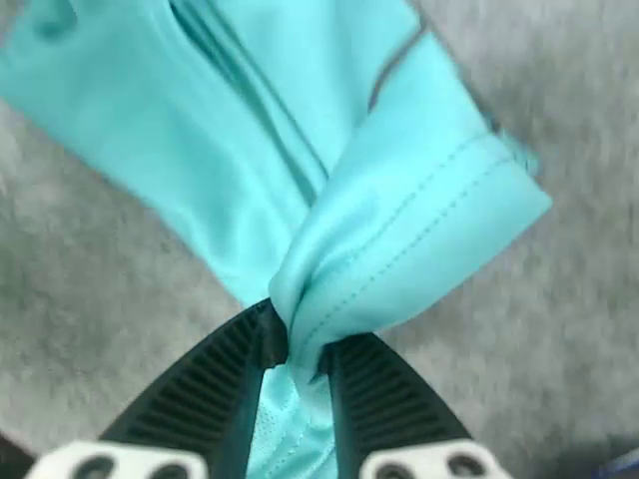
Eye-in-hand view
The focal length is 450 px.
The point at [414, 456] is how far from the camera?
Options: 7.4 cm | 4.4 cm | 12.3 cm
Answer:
7.4 cm
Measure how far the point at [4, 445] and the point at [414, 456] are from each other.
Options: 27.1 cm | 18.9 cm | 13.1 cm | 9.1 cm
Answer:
27.1 cm
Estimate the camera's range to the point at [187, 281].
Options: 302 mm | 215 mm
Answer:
215 mm
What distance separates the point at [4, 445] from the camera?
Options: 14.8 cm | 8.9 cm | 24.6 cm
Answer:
24.6 cm
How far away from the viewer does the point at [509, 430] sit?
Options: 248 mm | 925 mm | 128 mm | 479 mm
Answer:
248 mm
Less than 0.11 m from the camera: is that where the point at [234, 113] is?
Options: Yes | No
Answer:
No
